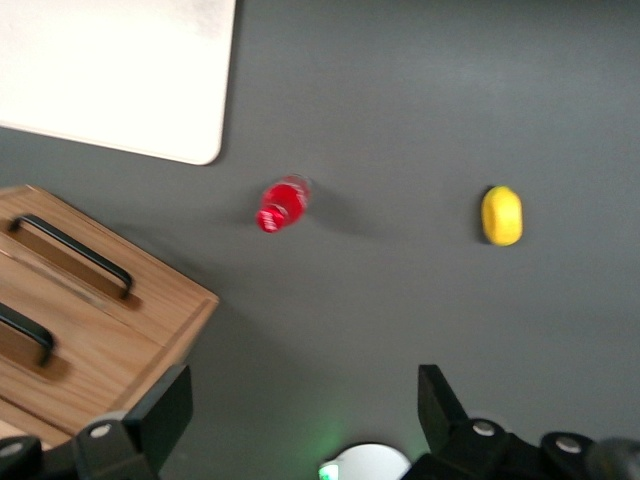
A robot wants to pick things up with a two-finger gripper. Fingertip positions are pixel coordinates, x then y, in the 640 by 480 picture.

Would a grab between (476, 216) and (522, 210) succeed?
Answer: Yes

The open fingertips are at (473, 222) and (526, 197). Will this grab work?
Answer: Yes

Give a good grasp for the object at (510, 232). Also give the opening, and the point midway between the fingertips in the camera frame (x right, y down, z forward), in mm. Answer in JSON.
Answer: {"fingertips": [[472, 221], [525, 215]], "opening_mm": 74, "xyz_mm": [247, -32, 544]}

